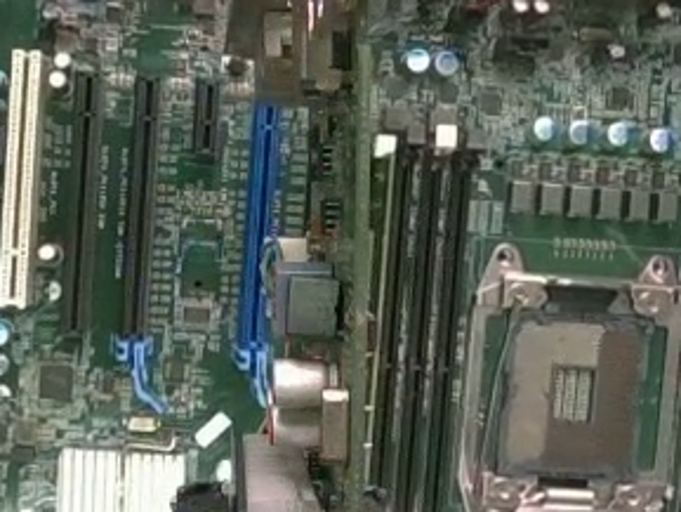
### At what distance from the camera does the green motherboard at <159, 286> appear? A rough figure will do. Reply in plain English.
The distance between the lens and the green motherboard at <159, 286> is 32 cm.

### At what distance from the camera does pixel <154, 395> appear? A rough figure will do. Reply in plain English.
The distance between the lens and pixel <154, 395> is 32 cm.

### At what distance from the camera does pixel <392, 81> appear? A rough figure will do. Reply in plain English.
The distance between the lens and pixel <392, 81> is 33 cm.

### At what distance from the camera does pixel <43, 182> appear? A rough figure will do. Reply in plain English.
The distance between the lens and pixel <43, 182> is 31 cm.

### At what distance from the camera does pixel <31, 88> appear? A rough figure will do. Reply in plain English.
The distance between the lens and pixel <31, 88> is 30 cm.

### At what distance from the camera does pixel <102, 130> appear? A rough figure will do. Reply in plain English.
The distance between the lens and pixel <102, 130> is 31 cm.

